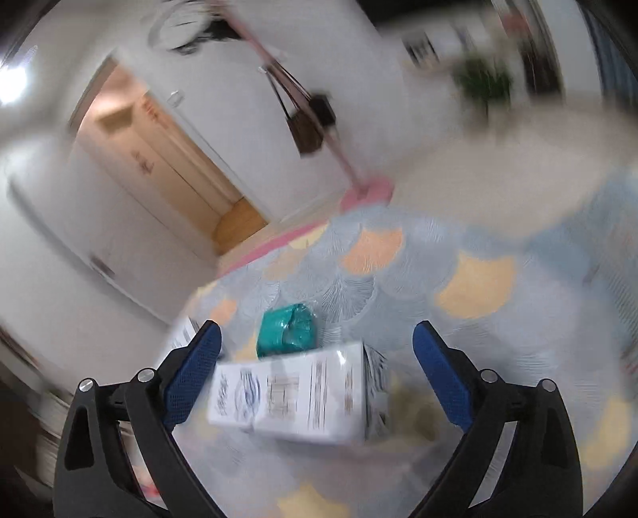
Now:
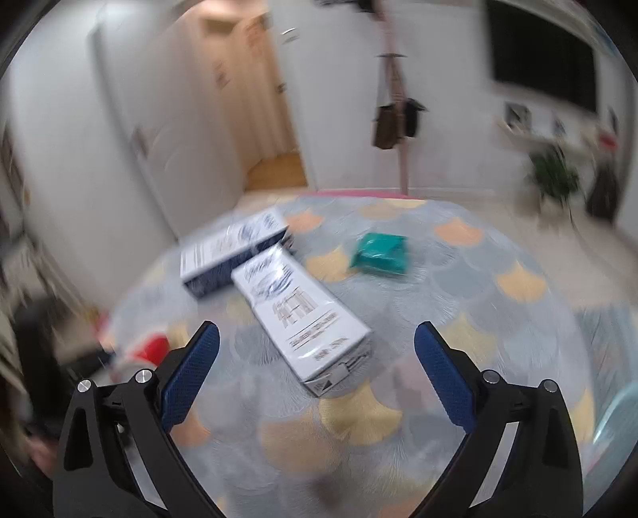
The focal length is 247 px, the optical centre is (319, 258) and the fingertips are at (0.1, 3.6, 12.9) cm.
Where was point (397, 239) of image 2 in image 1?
[291, 312]
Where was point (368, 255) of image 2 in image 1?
[266, 345]
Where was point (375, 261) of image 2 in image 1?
[277, 349]
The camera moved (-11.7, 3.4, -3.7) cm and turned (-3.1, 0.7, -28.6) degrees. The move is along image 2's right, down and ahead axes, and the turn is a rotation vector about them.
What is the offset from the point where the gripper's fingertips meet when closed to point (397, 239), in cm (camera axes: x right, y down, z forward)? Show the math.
Same point in image 1: (291, 312)
Lens distortion: small
Without the rotation = (291, 312) rotated by (3.1, -0.7, 28.6) degrees = (269, 278)
Shift in x = 269 - 397 = -128 px
Pixels from centre = 269 - 319 = -50 px
Depth = (focal length × move right - pixels from centre × move ahead) / shift = (247 × (-11.7) - (-50) × (-3.7)) / (-128) = (-2889.9 - 185) / (-128) = -3074.9 / (-128) = 24.0 cm
Right of the camera ≈ 7.9 cm
Down from the camera ≈ -2.0 cm
Offset = (right, down, depth) - fingertips = (7.9, -2.0, 24.0) - (0.1, 3.6, 12.9) = (7.8, -5.6, 11.1) cm
Is that point where the fingertips would close? no
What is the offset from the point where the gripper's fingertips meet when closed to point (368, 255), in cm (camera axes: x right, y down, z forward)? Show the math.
Same point in image 1: (266, 345)
Lens distortion: small
Without the rotation = (266, 345) rotated by (3.1, -0.7, 28.6) degrees = (232, 295)
Shift in x = 232 - 368 = -136 px
Pixels from centre = 232 - 319 = -87 px
Depth = (focal length × move right - pixels from centre × move ahead) / shift = (247 × (-11.7) - (-87) × (-3.7)) / (-136) = (-2889.9 - 321.9) / (-136) = -3211.8 / (-136) = 23.6 cm
Right of the camera = (x - centre x) × depth / focal length = (368 - 319) × 23.6 / 247 = 4.7 cm
Down from the camera = (y - centre y) × depth / focal length = (255 - 258) × 23.6 / 247 = -0.3 cm
Offset = (right, down, depth) - fingertips = (4.7, -0.3, 23.6) - (0.1, 3.6, 12.9) = (4.6, -3.9, 10.7) cm
Is that point where the fingertips would close? no
